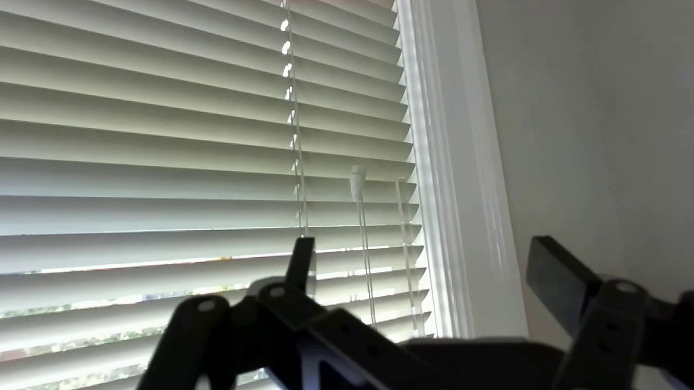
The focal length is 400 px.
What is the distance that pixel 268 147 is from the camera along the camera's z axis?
30.1cm

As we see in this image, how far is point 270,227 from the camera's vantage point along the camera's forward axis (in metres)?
0.295

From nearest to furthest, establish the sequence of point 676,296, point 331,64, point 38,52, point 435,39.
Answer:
point 38,52
point 331,64
point 435,39
point 676,296

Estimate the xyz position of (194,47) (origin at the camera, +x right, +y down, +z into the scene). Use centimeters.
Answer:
(-10.9, -10.5, 28.0)

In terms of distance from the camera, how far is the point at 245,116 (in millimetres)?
294

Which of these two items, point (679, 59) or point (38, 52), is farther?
point (679, 59)

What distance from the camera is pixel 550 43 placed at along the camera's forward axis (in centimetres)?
60.9

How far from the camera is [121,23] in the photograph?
0.252 m

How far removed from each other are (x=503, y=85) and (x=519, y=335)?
309 millimetres

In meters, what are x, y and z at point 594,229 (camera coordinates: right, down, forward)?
(0.357, 0.047, 0.580)

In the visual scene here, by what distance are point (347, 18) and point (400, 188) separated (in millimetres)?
167

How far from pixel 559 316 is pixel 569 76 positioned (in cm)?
60.3

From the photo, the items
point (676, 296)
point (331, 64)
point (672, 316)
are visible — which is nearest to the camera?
point (672, 316)

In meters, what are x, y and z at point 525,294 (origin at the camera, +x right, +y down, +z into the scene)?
(0.184, 0.102, 0.416)

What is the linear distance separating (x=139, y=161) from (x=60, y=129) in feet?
0.140

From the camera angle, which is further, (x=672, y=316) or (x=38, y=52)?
(x=38, y=52)

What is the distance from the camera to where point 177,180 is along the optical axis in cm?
25.8

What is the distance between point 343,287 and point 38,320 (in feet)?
0.635

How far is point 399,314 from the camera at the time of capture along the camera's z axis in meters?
0.349

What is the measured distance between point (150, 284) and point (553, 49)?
2.077ft

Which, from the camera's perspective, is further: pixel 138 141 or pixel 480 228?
pixel 480 228

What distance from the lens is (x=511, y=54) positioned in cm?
54.2

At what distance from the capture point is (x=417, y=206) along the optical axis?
380mm
